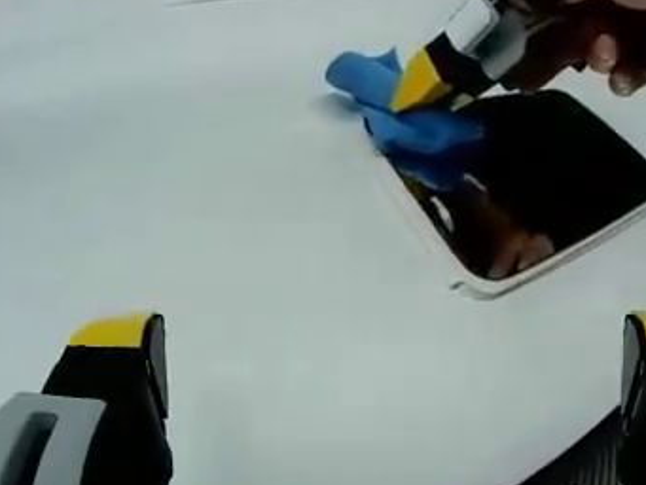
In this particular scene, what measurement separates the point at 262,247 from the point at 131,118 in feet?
0.609

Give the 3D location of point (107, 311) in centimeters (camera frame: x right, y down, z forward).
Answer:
(-12.0, 4.3, 19.7)

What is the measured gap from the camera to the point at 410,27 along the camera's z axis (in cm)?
44.0

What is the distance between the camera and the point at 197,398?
17.3 centimetres

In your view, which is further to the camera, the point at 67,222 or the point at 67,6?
the point at 67,6

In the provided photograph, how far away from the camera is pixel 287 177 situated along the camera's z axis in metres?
0.264

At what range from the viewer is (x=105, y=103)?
0.323 meters

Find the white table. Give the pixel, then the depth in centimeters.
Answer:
(146,125), 30.0 centimeters

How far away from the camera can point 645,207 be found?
0.237 m

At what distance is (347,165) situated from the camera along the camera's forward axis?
271 mm

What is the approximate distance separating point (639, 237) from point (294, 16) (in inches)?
18.17

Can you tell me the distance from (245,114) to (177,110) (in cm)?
6.3

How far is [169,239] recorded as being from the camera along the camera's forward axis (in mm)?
230

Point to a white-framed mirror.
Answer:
(563, 182)

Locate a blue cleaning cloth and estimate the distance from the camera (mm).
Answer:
[406,110], 252 mm

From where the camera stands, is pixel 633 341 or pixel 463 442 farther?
pixel 463 442

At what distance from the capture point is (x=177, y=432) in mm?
162

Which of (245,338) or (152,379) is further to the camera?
(245,338)

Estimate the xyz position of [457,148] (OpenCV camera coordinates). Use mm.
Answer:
(98, -67, 275)

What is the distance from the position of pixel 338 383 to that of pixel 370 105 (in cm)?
18.9
